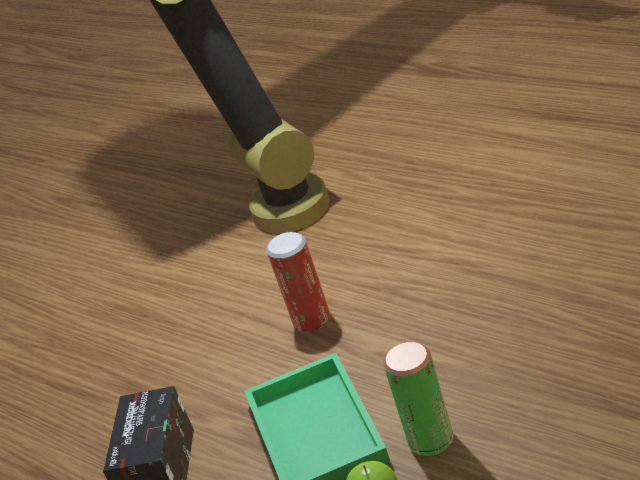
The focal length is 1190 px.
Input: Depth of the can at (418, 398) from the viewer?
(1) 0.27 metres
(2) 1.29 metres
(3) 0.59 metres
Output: (2)
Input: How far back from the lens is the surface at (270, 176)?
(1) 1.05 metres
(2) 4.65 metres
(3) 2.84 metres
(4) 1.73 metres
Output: (4)
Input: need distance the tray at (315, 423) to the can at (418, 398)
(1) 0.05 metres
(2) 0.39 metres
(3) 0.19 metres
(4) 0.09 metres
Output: (3)
